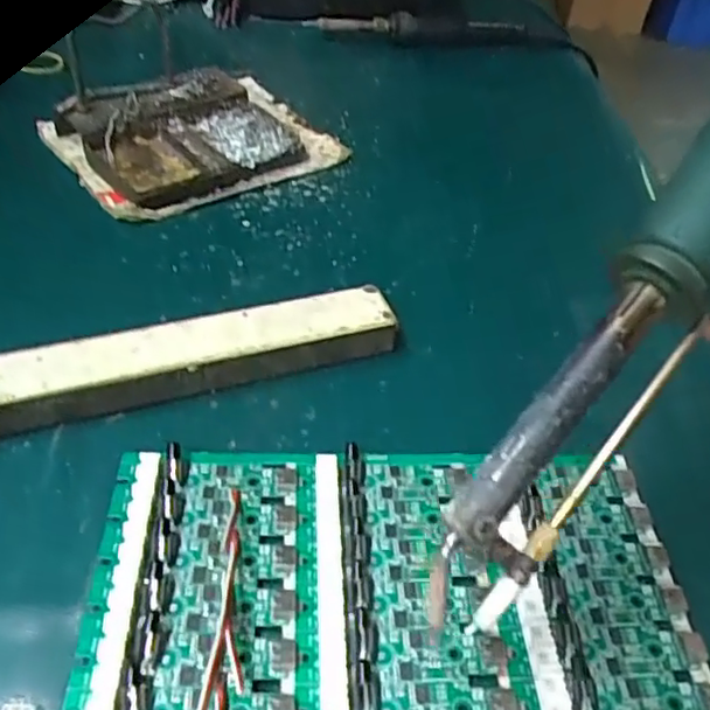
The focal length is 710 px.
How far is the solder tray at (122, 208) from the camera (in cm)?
42.9
